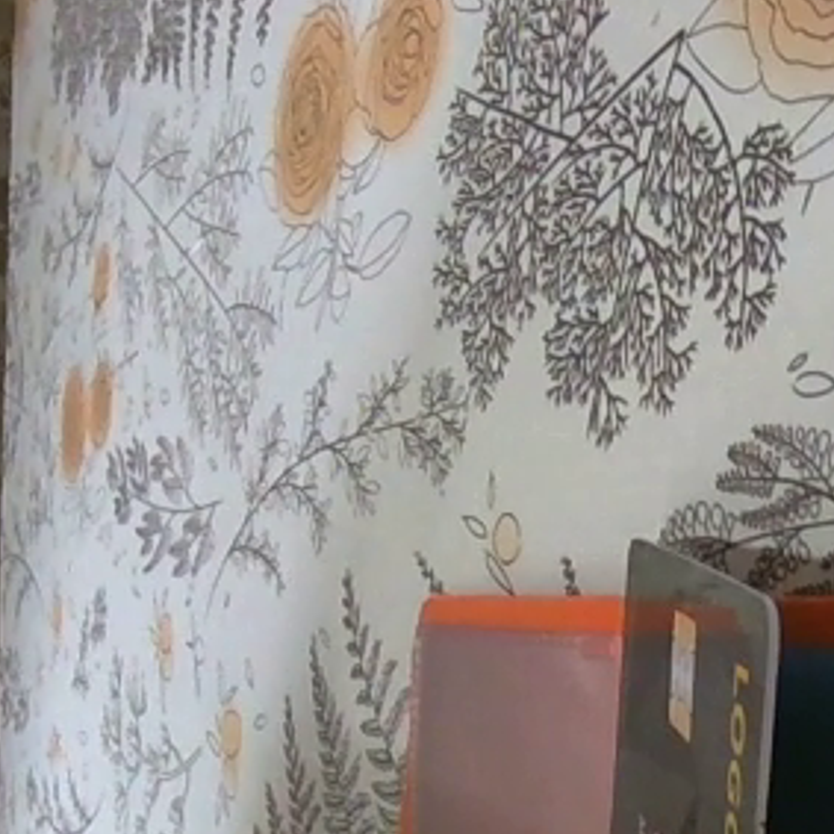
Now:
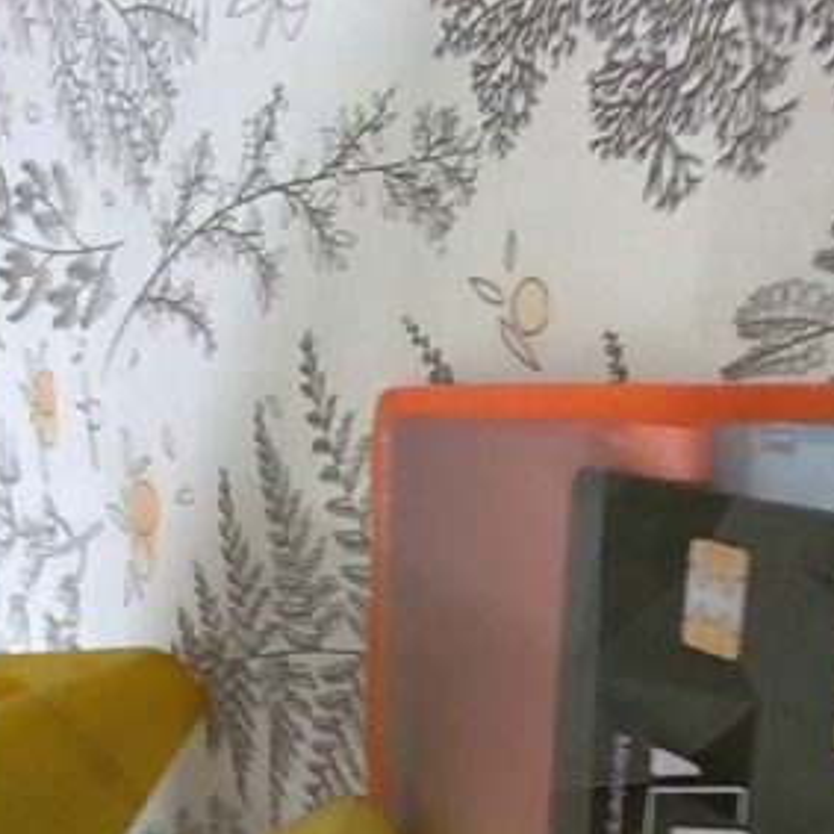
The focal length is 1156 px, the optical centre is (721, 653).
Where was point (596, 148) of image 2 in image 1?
[551, 396]
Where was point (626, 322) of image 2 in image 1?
[577, 548]
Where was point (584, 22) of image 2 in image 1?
[540, 289]
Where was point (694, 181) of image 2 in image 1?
[622, 419]
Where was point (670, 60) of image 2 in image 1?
[602, 316]
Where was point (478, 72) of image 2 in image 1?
[466, 338]
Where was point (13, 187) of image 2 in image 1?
[150, 459]
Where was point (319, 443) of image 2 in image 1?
[356, 669]
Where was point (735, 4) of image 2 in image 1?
[647, 265]
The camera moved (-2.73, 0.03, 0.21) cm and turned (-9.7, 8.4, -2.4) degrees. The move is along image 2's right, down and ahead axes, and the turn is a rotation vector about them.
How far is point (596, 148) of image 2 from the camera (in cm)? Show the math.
Same point in image 1: (551, 396)
Lens distortion: small
Without the rotation = (551, 396) rotated by (9.7, -8.4, 2.4) degrees = (374, 156)
Disparity in x = 374 - 596 = -222 px
Pixels from centre = 374 - 721 = -347 px
Depth = (focal length * move right - pixels from centre * move ahead) / disparity = (1156 * (-2.73) - (-347) * 0.21) / (-222) = (-3155.88 - (-72.87)) / (-222) = -3083.01 / (-222) = 13.9 cm
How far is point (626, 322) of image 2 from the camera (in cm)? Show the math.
Same point in image 1: (577, 548)
Lens distortion: small
Without the rotation = (577, 548) rotated by (9.7, -8.4, 2.4) degrees = (402, 329)
Disparity in x = 402 - 626 = -224 px
Pixels from centre = 402 - 721 = -319 px
Depth = (focal length * move right - pixels from centre * move ahead) / disparity = (1156 * (-2.73) - (-319) * 0.21) / (-224) = (-3155.88 - (-66.99)) / (-224) = -3088.89 / (-224) = 13.8 cm
